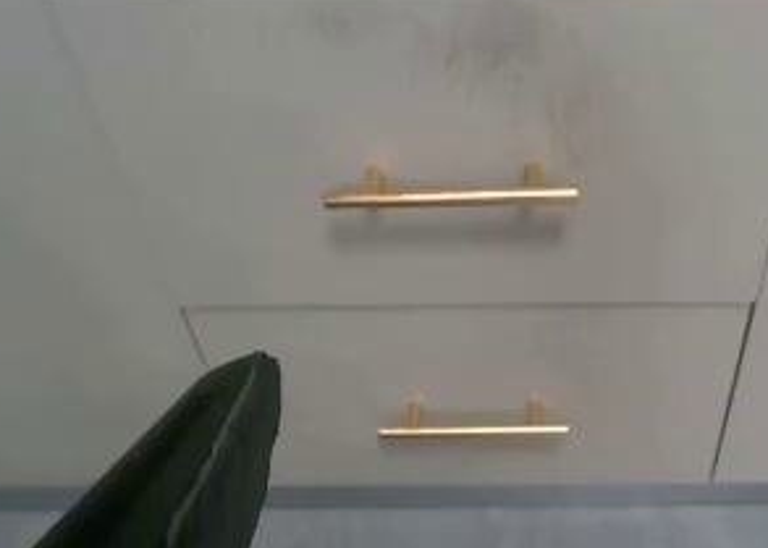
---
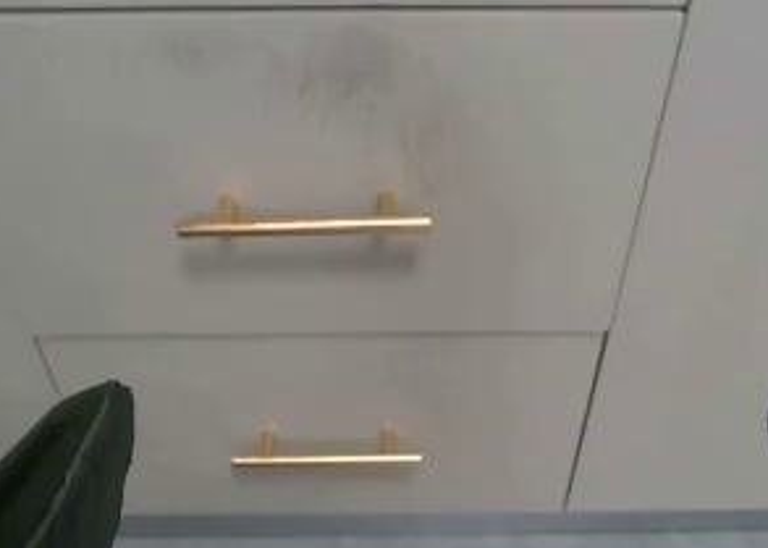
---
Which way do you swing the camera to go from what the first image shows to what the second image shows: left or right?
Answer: Right.
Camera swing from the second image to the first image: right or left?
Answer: Left.
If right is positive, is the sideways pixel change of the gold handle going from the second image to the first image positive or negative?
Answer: Positive.
